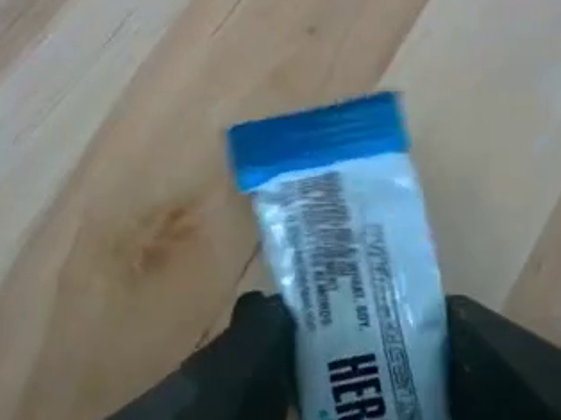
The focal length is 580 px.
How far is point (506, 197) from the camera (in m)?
0.110
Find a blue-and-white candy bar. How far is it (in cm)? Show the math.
Location: (345, 265)
Opposite edges: (296, 344), (445, 308)
Size in the image = sqrt((445 - 296)^2 + (344 - 308)^2) = 153 px
True size: about 2.5 cm
Depth = focal length * true size / size in the image = 580 * 2.5 / 153 = 9.5 cm
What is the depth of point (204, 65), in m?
0.112
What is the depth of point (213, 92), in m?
0.111
